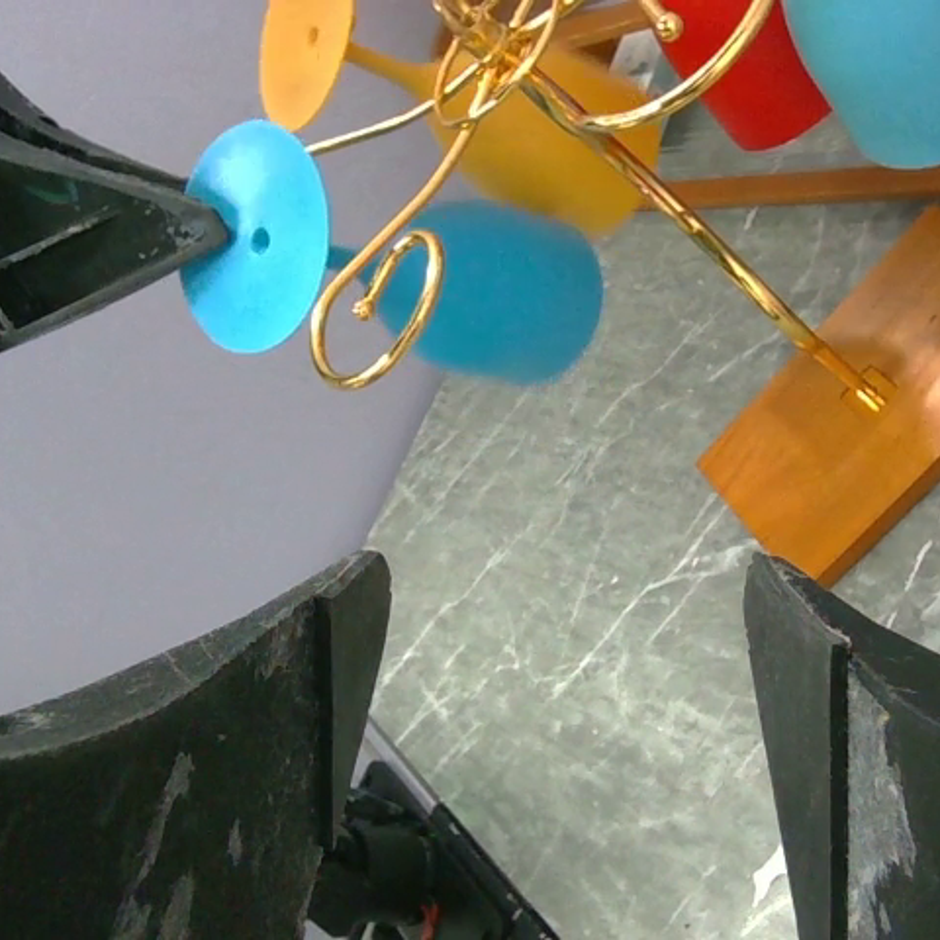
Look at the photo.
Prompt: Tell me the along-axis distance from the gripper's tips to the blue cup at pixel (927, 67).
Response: The blue cup at pixel (927, 67) is 20.2 centimeters ahead.

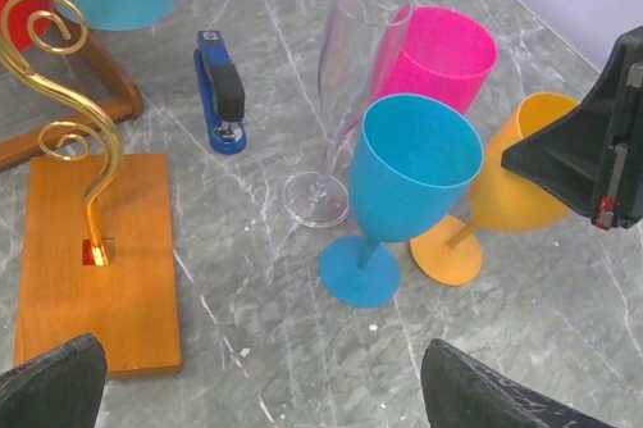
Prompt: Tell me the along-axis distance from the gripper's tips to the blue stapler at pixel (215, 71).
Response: The blue stapler at pixel (215, 71) is 40.9 centimeters ahead.

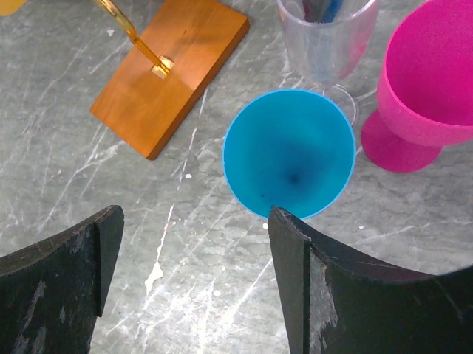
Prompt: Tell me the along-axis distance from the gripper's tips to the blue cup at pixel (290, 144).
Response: The blue cup at pixel (290, 144) is 10.7 centimeters ahead.

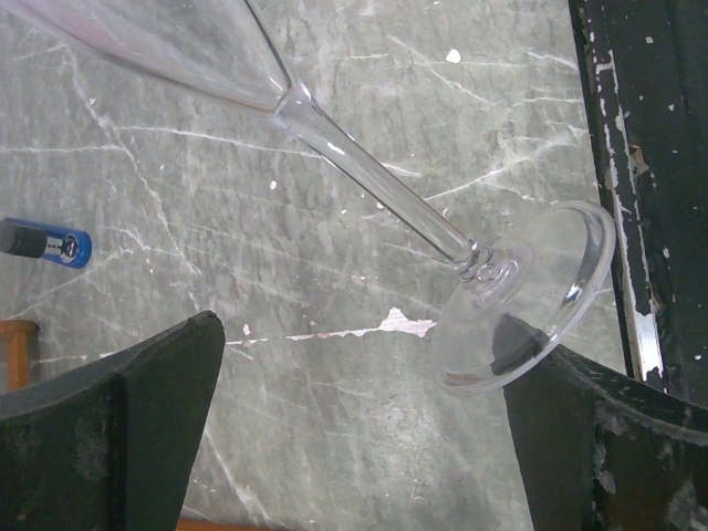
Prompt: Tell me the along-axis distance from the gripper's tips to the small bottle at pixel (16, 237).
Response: The small bottle at pixel (16, 237) is 19.7 centimeters ahead.

